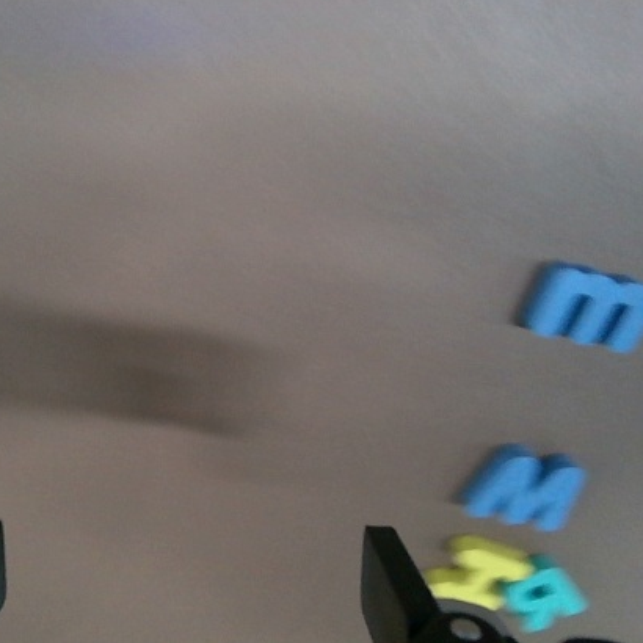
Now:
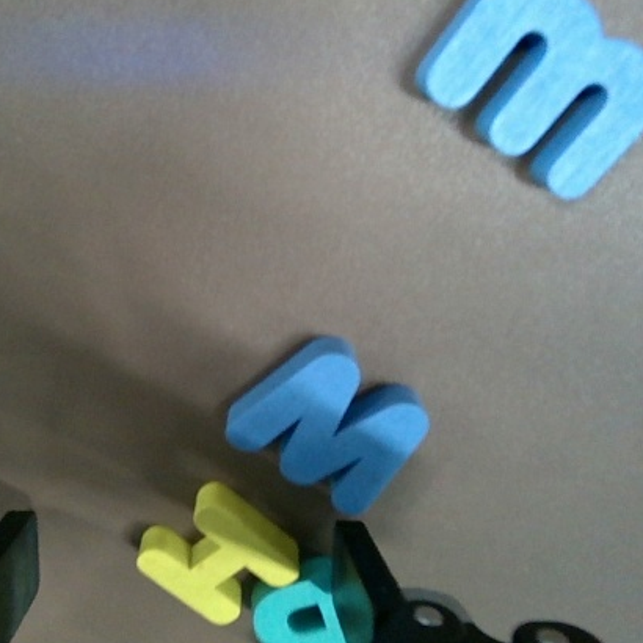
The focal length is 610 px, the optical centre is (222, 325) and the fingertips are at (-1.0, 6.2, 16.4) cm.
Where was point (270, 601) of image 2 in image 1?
[517, 588]
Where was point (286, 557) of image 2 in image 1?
[520, 562]
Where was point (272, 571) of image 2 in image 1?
[512, 573]
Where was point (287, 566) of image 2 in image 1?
[522, 566]
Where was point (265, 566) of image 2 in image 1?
[508, 572]
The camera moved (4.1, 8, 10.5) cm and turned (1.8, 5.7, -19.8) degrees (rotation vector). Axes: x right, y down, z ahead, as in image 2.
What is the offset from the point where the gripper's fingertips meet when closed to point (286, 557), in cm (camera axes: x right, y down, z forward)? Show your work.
Match in image 1: (520, 562)
Lens distortion: small
Corrected for the turn = (520, 562) rotated by (-1.8, -5.7, 19.8) degrees = (356, 651)
Parallax in y = 651 - 557 = 94 px
Pixels from centre = 651 - 325 = 326 px
Depth = (focal length * move down - pixels from centre * move ahead) / parallax = (610 * 8 - 326 * 10.5) / 94 = (4880 - 3423) / 94 = 1457 / 94 = 15.5 cm
Right of the camera = (x - centre x) * depth / focal length = (286 - 222) * 15.5 / 610 = 1.6 cm
Down from the camera = (y - centre y) * depth / focal length = (557 - 325) * 15.5 / 610 = 5.9 cm
From the fingertips = (right, down, depth) - fingertips = (1.6, 5.9, 15.5) - (-1.0, 6.2, 16.4) = (2.6, -0.3, -0.9) cm
Between the fingers? maybe
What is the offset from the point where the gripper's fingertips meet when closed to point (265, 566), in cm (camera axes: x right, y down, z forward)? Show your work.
Match in image 1: (508, 572)
Lens distortion: small
Corrected for the turn = (508, 572) rotated by (-1.8, -5.7, 19.8) degrees = (342, 657)
Parallax in y = 657 - 566 = 91 px
Pixels from centre = 657 - 325 = 332 px
Depth = (focal length * move down - pixels from centre * move ahead) / parallax = (610 * 8 - 332 * 10.5) / 91 = (4880 - 3486) / 91 = 1394 / 91 = 15.3 cm
Right of the camera = (x - centre x) * depth / focal length = (265 - 222) * 15.3 / 610 = 1.1 cm
Down from the camera = (y - centre y) * depth / focal length = (566 - 325) * 15.3 / 610 = 6.0 cm
From the fingertips = (right, down, depth) - fingertips = (1.1, 6.0, 15.3) - (-1.0, 6.2, 16.4) = (2.1, -0.2, -1.1) cm
Between the fingers? maybe
